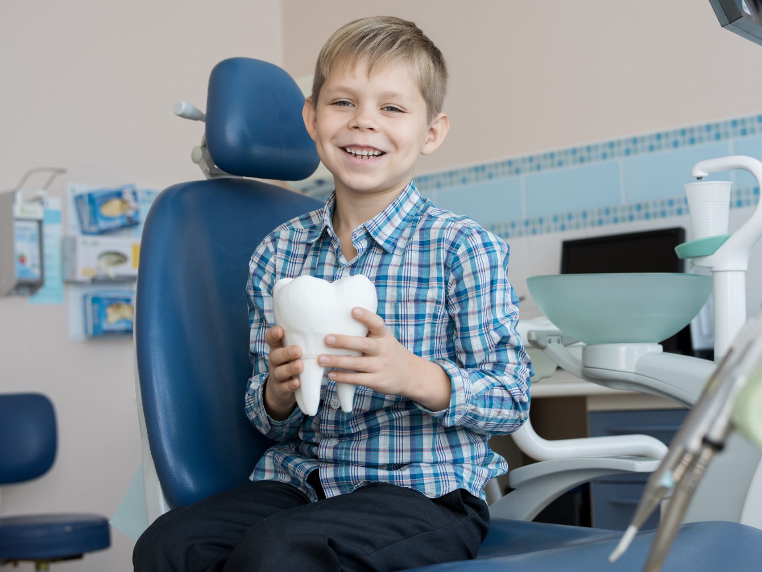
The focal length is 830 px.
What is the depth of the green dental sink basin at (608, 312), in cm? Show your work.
Edge pixels: (531, 295), (711, 291)
Real size ≈ 22.7 cm
Size in the image = √((711 - 531)² + (295 - 291)²) = 180 px
Distance = focal length · real size / size in the image = 830 · 22.7 / 180 = 104.7 cm
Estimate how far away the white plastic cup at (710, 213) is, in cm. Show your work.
Edge pixels: (708, 181), (707, 237)
Real size ≈ 7.7 cm
Size in the image = √((708 - 707)² + (237 - 181)²) = 56 px
Distance = focal length · real size / size in the image = 830 · 7.7 / 56 = 114.1 cm
